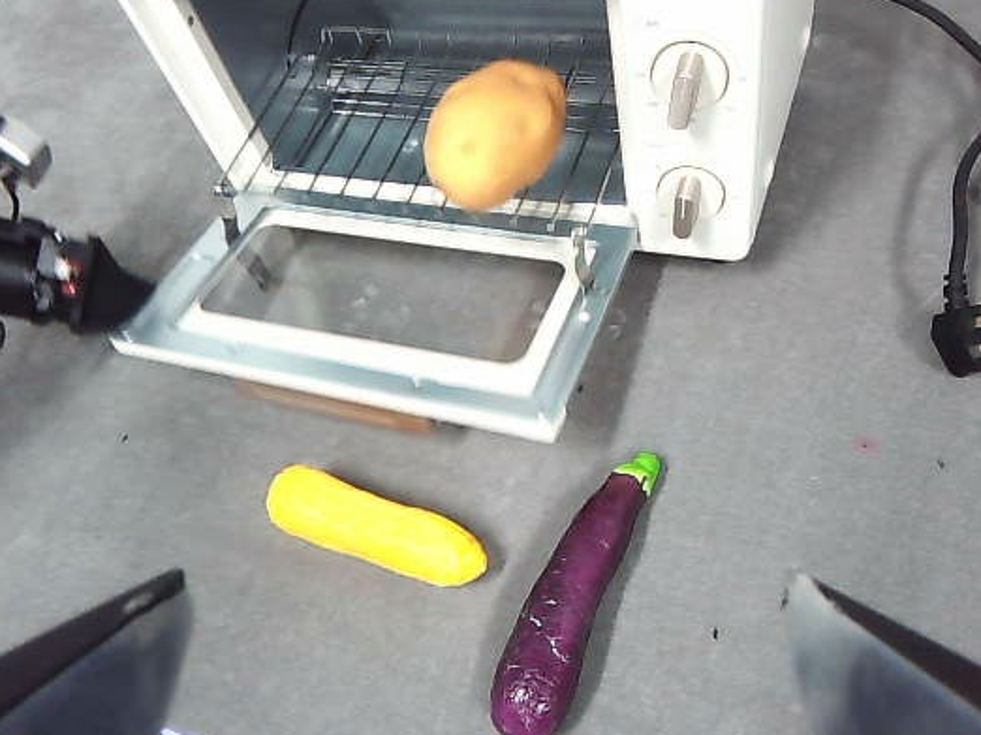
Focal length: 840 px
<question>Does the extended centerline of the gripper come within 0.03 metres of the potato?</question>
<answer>no</answer>
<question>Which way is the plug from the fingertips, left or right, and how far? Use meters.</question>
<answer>Looks like 0.252 metres right.</answer>
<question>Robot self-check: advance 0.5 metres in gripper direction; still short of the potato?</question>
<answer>no</answer>
